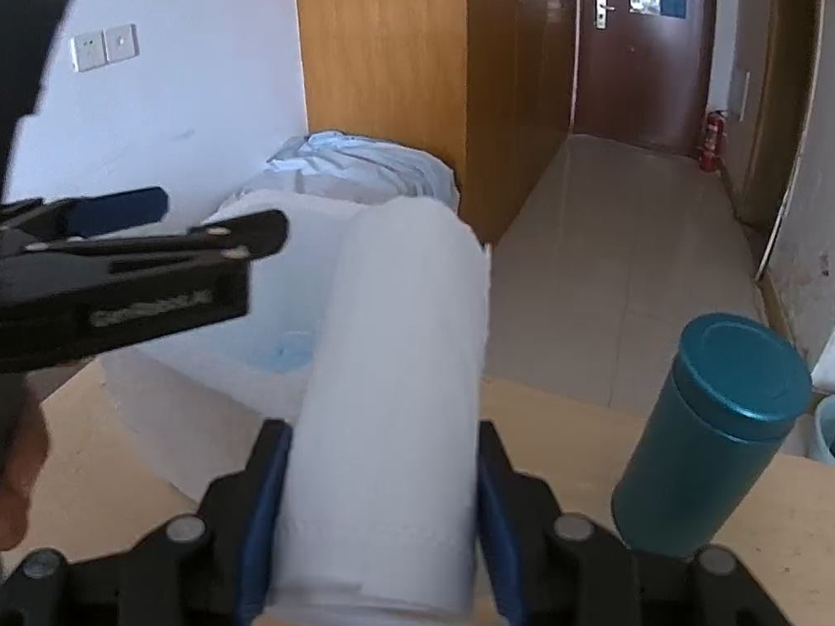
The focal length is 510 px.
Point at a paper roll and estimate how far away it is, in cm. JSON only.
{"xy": [378, 506], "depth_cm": 8.3}
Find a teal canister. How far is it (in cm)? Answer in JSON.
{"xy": [735, 391], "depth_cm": 19.7}
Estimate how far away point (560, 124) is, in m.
3.03
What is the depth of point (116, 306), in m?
0.11
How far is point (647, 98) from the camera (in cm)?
309.2
